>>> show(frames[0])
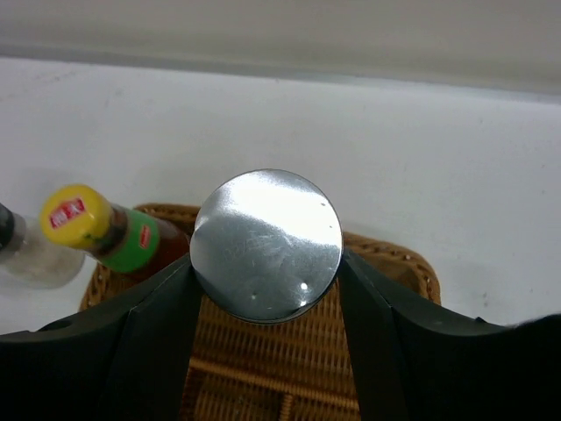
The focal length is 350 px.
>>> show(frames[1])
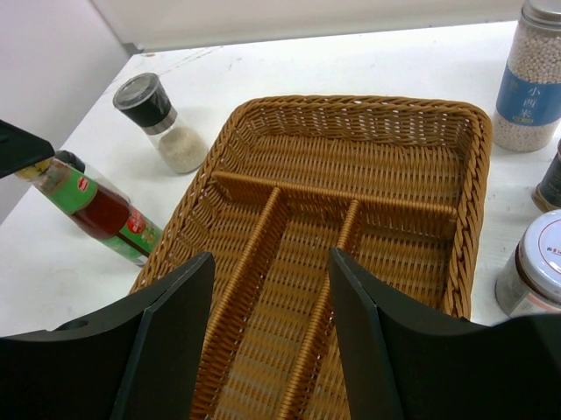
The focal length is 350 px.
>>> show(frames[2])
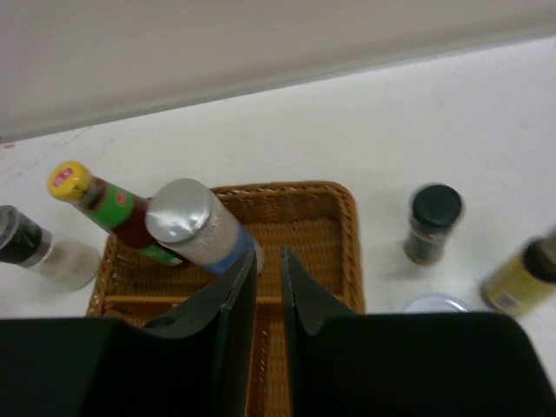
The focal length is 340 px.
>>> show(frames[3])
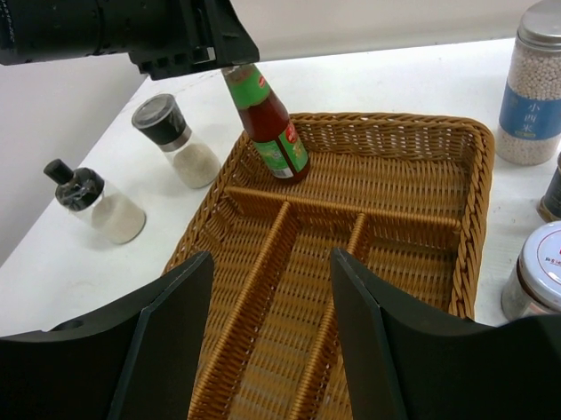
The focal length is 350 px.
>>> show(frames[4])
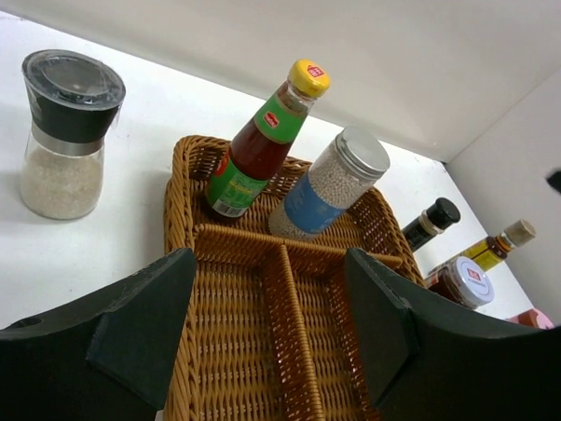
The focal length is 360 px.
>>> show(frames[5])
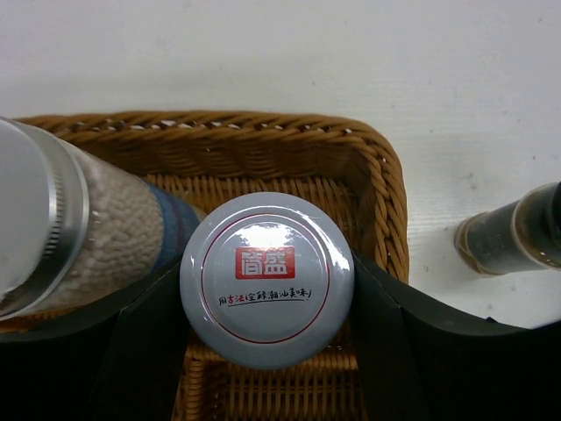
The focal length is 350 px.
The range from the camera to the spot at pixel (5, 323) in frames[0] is 354 mm.
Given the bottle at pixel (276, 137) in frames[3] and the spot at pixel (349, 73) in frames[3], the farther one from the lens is the spot at pixel (349, 73) in frames[3].
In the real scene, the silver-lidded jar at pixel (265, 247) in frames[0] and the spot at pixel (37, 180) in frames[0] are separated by 414 mm, point to point.
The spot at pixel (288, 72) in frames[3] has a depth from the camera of 619 mm.
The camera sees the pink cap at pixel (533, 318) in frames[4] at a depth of 419 mm.
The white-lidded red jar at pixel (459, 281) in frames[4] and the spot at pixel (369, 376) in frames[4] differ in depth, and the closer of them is the spot at pixel (369, 376) in frames[4].
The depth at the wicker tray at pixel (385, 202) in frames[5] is 178 mm.
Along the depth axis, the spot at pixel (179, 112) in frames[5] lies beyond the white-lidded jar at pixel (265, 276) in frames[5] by 87 mm.
